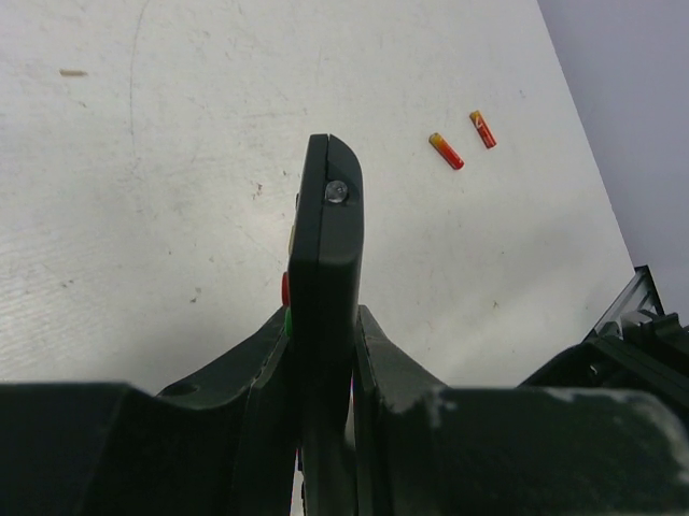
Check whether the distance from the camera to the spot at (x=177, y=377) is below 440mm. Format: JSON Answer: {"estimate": true}
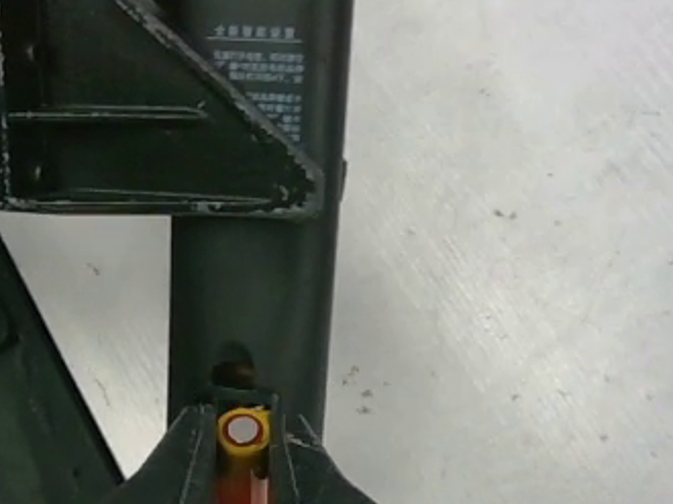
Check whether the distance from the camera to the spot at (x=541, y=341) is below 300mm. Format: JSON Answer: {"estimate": false}
